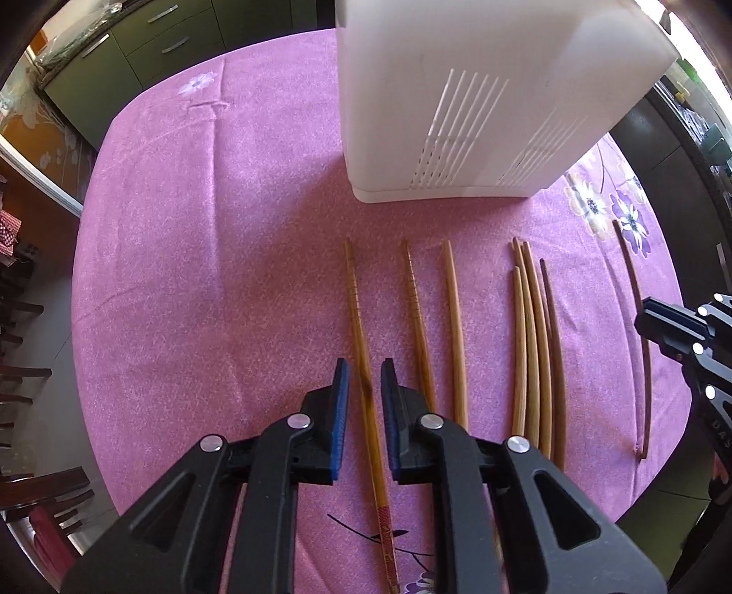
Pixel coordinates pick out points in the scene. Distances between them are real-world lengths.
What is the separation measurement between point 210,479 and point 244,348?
3.57 inches

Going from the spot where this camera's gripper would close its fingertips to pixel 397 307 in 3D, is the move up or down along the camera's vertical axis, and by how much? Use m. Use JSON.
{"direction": "up", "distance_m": 0.031}

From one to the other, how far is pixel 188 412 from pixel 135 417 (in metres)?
0.047

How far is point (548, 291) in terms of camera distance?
15.0 cm

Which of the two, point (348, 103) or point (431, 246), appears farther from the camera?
point (431, 246)

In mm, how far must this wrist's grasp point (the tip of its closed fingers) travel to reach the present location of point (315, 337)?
30

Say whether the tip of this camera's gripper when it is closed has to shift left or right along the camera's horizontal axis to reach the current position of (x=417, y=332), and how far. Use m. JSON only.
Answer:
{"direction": "right", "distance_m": 0.028}

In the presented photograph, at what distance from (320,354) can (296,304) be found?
29mm

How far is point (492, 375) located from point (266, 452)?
12.3cm

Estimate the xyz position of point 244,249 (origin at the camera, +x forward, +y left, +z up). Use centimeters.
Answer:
(14.7, 6.7, 2.8)

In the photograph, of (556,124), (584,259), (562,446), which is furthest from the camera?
(584,259)

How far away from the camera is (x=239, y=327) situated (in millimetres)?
139

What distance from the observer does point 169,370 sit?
0.131 meters

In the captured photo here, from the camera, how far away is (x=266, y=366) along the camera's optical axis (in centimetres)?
13.6

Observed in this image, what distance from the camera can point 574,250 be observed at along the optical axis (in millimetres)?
160

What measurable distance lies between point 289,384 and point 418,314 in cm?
7.4

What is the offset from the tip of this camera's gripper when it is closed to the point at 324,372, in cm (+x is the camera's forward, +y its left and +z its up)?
(0.6, 1.9, -0.2)

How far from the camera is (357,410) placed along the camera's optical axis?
0.133m

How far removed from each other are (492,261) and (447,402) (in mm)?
85

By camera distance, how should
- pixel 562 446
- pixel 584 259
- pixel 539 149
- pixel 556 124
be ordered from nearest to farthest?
pixel 556 124
pixel 539 149
pixel 562 446
pixel 584 259

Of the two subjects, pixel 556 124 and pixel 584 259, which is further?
pixel 584 259

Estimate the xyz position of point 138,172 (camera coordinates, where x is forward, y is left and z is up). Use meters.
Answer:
(0.159, 0.185, 0.105)

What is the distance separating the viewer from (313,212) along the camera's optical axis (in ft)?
0.507

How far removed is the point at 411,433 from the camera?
0.249 ft

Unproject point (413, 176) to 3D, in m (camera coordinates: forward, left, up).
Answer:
(0.130, -0.025, 0.061)

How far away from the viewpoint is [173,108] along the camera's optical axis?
6.94 inches

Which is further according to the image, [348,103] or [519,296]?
[519,296]
